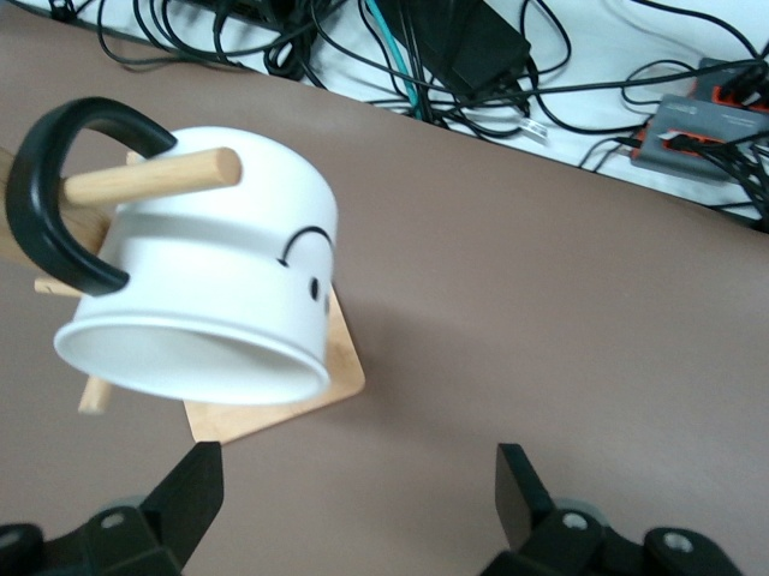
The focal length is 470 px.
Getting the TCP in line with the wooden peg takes 0.05 meters to the left and 0.10 meters up.
